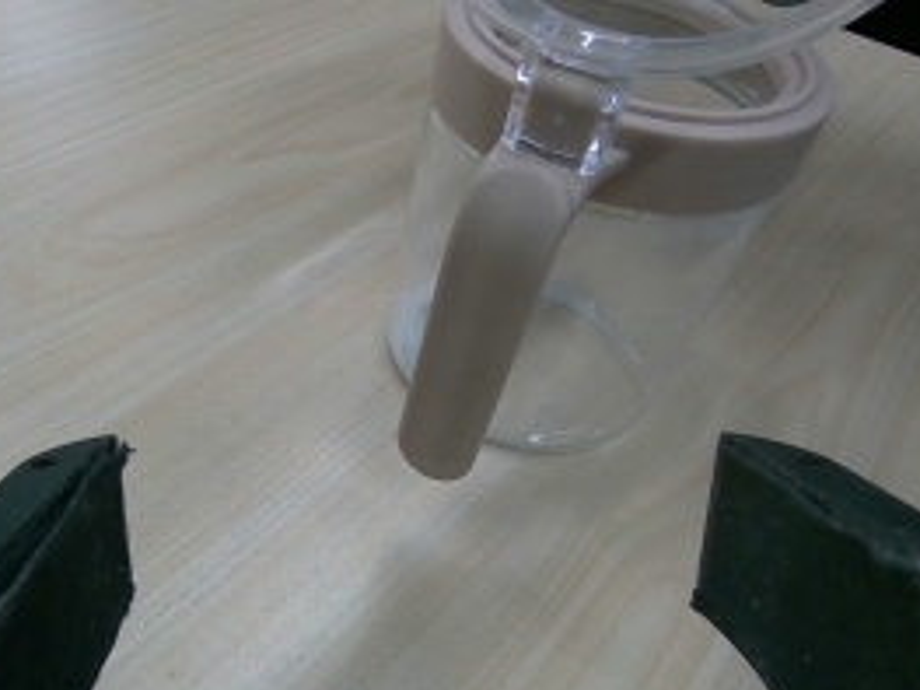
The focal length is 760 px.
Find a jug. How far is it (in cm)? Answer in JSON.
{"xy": [627, 113], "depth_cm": 13.0}
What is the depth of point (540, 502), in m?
0.19
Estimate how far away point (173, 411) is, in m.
0.20
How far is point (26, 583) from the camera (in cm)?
7.0
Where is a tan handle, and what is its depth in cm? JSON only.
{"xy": [519, 211], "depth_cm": 12.2}
